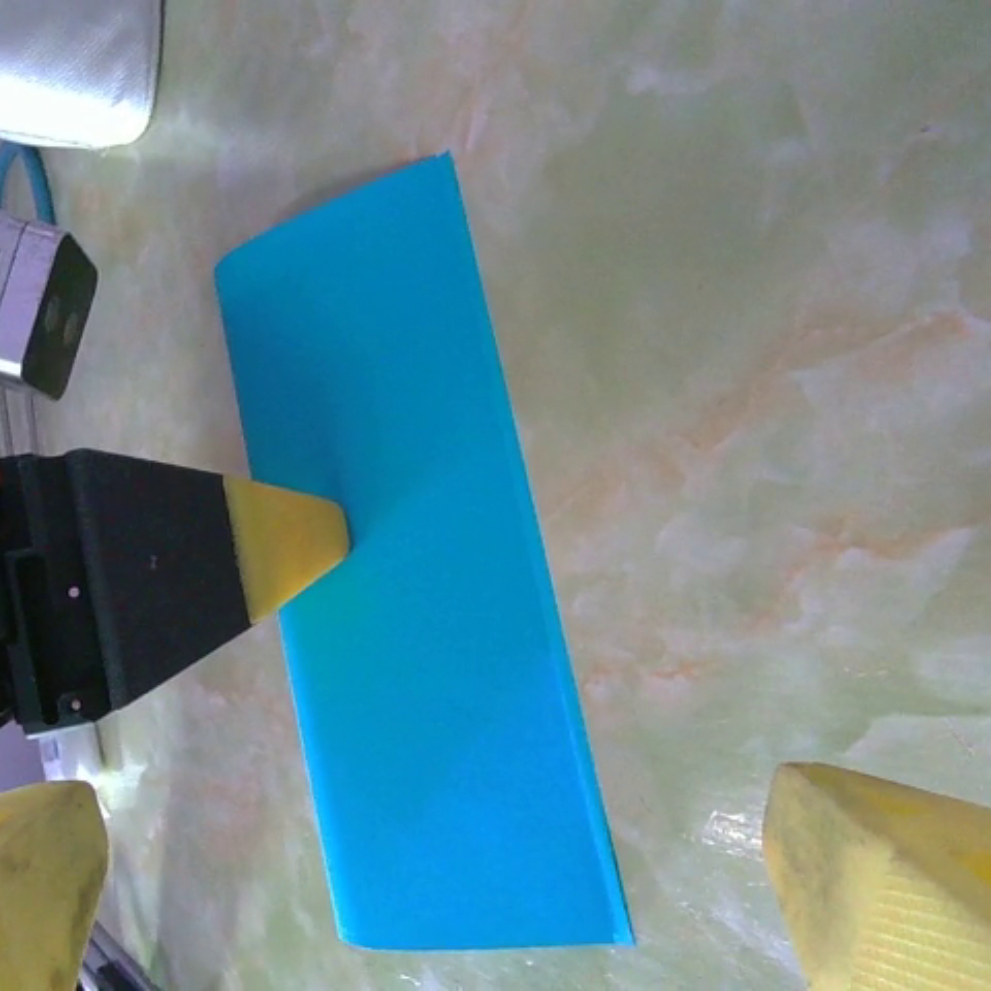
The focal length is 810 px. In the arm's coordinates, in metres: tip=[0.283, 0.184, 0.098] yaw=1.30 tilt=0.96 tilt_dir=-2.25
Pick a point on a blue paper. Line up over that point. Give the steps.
Blue paper: pixel (465, 837)
Where the gripper would land: (808, 661)
Error right in the picture ≈ -0.082 m
Error up in the picture ≈ -0.063 m
Picture right, in the arm's axes = (cos(yaw), sin(yaw)) = (cos(1.30), sin(1.30)) = (0.267, 0.964)
Picture up, in the arm's axes = (-sin(yaw), cos(yaw)) = (-0.964, 0.267)
Move = error right × picture right + error up × picture up = -0.082 × (0.267, 0.964) + (-0.063) × (-0.964, 0.267) = (0.039, -0.096) m
Goal = tip + move = (0.283, 0.184) + (0.039, -0.096) = (0.322, 0.088) m
Distance to move = √(0.039² + (-0.096)²) = 0.104 m
Lined up before the move (within 0.02 m)? 0.104 ≥ 0.02, so no
